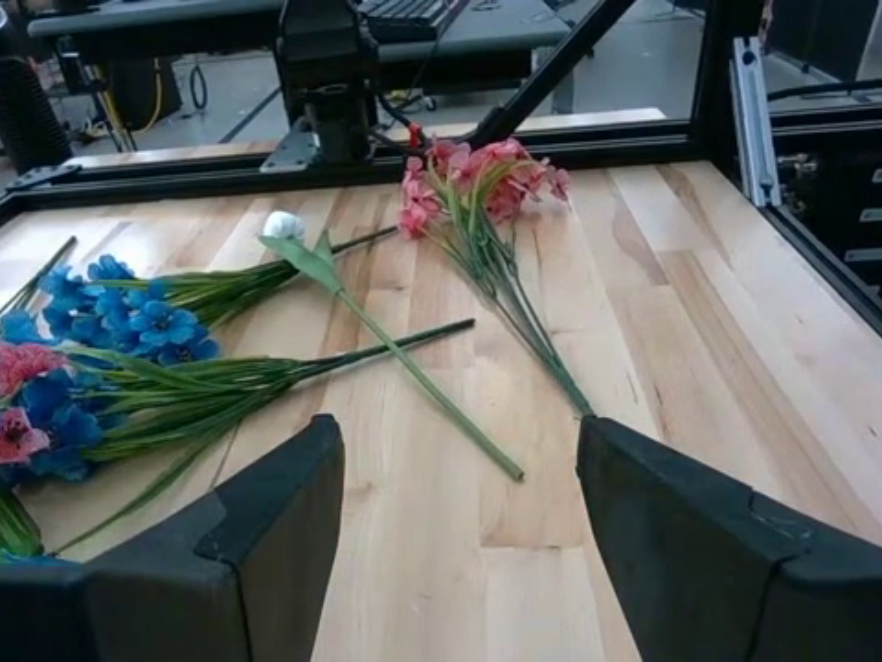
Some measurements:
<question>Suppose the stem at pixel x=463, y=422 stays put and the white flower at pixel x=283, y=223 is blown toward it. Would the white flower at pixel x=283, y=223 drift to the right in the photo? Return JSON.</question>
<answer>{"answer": "yes"}</answer>
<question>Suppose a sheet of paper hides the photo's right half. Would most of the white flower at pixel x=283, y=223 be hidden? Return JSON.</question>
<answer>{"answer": "no"}</answer>
